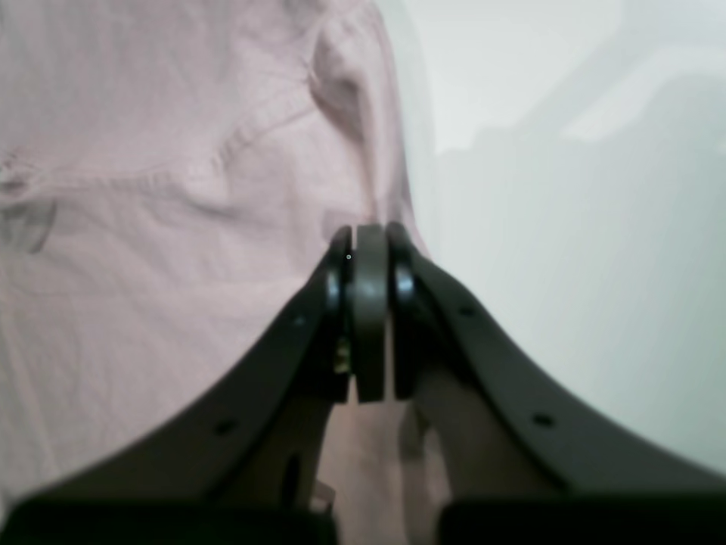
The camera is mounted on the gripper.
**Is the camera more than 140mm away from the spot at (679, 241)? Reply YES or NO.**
NO

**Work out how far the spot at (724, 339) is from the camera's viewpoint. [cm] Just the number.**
10.5

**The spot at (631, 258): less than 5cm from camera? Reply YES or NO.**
NO

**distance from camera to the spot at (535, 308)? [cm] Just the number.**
12.5

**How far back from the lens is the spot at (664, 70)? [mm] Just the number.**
102

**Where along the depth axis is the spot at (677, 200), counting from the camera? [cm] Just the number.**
10.5

